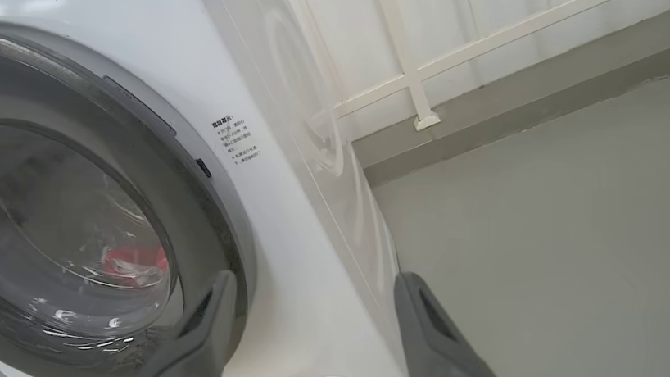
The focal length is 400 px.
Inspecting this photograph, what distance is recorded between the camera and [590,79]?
3.860ft

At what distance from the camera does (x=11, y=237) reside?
0.534 m

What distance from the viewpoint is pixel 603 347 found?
57.2 centimetres

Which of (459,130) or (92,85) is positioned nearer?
(92,85)

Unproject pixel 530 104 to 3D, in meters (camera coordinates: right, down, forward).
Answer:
(0.543, -0.230, 1.212)

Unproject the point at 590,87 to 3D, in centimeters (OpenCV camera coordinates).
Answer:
(69.1, -26.9, 118.3)

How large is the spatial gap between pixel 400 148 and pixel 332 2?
1.626 ft

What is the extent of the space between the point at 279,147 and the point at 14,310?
1.506 ft

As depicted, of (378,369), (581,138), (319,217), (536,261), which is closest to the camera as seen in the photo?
(319,217)

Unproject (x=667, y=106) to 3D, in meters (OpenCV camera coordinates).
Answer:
(0.798, -0.193, 1.045)

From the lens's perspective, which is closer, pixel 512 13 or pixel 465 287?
pixel 465 287

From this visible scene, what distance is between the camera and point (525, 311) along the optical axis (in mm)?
681

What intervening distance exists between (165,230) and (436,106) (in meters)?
1.260

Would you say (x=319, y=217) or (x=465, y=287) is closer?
(x=319, y=217)

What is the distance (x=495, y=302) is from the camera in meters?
0.727

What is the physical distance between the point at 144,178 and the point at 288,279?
200 mm

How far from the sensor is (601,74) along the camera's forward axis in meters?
1.171

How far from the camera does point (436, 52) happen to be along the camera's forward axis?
140.4 centimetres

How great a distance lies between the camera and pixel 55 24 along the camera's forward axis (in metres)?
0.355

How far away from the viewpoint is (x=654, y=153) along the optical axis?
2.997 feet

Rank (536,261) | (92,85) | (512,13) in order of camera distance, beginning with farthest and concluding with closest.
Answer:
(512,13) > (536,261) > (92,85)

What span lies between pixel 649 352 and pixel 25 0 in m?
0.820

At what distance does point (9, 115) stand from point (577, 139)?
45.96 inches
